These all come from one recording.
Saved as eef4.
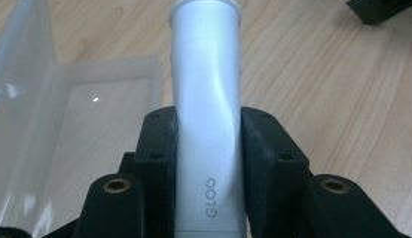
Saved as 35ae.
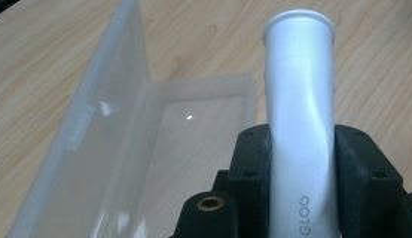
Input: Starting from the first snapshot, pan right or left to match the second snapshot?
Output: left
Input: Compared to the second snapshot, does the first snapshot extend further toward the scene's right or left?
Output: right
